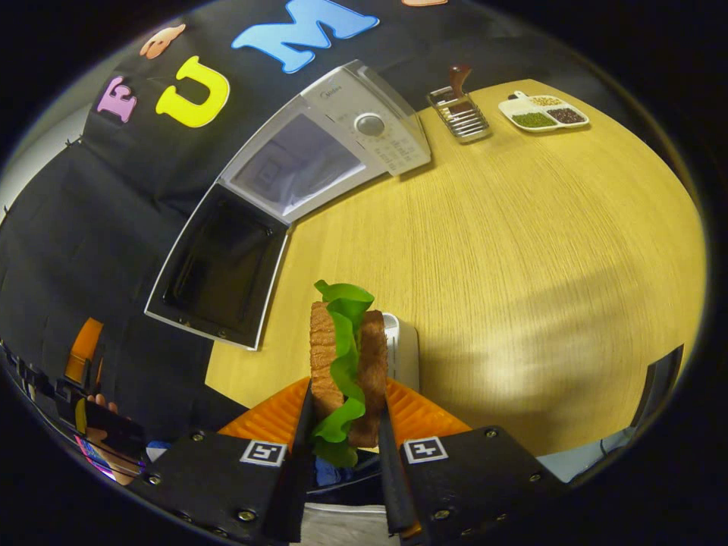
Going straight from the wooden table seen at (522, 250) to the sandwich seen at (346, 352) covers 220 millimetres.
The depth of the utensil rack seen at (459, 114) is 290 millimetres.
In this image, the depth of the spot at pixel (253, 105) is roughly 522 millimetres.
